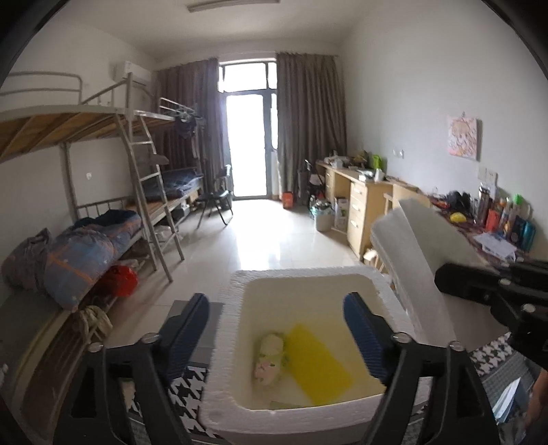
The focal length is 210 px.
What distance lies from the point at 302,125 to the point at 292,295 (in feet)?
11.575

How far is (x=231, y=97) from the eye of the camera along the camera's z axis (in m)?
3.025

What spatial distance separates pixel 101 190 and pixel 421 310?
298.6 cm

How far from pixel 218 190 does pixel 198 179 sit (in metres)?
0.456

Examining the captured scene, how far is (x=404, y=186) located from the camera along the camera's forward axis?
5.170ft

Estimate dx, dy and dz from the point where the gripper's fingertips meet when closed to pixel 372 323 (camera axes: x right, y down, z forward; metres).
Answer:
(0.043, 0.003, -0.050)

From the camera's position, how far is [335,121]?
309.4 centimetres

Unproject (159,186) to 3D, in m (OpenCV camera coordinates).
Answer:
(-1.038, -0.467, 1.656)

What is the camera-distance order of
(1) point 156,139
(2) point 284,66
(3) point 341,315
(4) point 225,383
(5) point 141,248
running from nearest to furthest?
(4) point 225,383 < (3) point 341,315 < (5) point 141,248 < (2) point 284,66 < (1) point 156,139

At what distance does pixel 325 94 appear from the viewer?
2.917 meters

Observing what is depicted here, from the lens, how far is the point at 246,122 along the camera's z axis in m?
3.240

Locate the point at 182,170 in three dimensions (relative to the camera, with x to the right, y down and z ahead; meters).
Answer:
(-1.620, -1.182, 3.285)

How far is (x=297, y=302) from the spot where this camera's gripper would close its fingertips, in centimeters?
11.5

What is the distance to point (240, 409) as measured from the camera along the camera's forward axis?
9.9cm

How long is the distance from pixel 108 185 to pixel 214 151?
1.804 meters

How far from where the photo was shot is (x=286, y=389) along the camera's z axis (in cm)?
20.0

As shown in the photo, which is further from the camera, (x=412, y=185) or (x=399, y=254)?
(x=412, y=185)

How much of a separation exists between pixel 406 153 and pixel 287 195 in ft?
6.312

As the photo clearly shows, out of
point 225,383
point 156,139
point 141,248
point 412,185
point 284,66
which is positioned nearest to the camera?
point 225,383

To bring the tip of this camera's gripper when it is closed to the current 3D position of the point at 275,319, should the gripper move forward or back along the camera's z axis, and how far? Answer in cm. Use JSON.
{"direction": "forward", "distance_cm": 11.1}

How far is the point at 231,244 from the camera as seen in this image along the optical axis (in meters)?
2.270

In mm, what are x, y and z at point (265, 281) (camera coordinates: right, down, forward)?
(-11, 47, 226)

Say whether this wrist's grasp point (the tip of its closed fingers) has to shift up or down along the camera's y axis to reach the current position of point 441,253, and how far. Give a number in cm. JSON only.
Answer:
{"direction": "up", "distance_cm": 2.5}

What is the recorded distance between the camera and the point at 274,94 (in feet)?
9.928

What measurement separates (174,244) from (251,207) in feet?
4.877

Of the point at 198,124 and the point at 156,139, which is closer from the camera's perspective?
the point at 198,124
